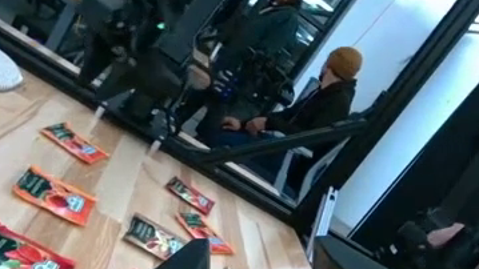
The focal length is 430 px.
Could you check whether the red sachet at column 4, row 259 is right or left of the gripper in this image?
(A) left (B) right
A
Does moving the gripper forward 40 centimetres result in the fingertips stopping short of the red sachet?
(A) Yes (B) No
B
